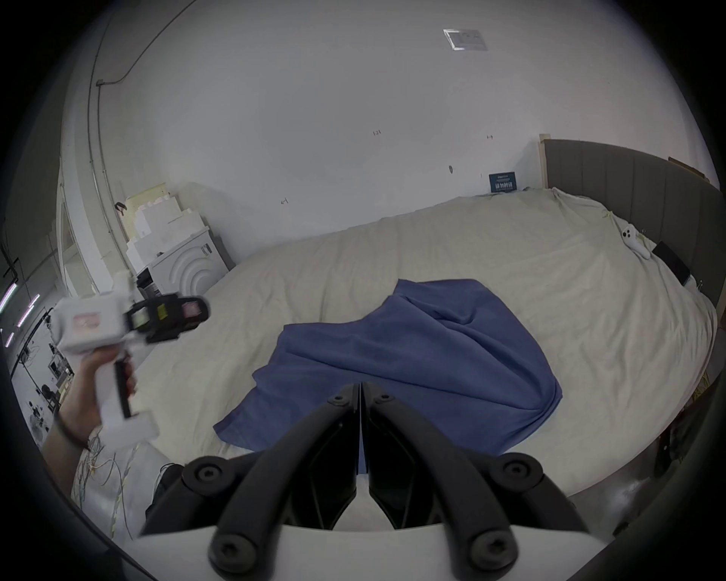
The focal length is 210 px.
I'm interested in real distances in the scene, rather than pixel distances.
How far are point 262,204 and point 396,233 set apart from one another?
3.010ft

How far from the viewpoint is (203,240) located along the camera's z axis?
3.800 feet

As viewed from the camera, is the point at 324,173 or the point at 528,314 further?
the point at 324,173

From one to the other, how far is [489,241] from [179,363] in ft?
3.456

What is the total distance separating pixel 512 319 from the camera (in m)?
0.315

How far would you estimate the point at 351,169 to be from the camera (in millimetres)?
1054

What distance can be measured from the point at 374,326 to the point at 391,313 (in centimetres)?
4.1

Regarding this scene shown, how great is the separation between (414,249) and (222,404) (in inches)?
26.06

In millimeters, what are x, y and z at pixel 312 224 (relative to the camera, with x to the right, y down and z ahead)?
(-312, -407, 1255)

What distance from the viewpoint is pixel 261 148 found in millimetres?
1003

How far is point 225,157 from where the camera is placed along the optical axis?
1031 mm

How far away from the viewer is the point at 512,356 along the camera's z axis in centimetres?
25.0

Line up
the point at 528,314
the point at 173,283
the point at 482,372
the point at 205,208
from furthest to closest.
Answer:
the point at 205,208 > the point at 173,283 > the point at 528,314 > the point at 482,372

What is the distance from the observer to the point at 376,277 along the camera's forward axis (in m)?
0.576

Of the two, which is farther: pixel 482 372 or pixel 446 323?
pixel 446 323

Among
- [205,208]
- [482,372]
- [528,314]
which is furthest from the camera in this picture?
[205,208]

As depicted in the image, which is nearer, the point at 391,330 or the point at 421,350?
the point at 421,350

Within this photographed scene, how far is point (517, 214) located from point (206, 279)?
168.7 cm

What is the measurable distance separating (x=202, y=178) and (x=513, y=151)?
2.003m

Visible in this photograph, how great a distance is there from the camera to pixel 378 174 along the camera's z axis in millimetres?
1054

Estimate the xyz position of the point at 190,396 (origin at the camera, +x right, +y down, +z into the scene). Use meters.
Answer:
(-0.431, 0.265, 0.381)

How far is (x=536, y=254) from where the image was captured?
0.434 metres

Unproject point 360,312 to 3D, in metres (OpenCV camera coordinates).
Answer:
(-0.007, 0.048, 0.474)
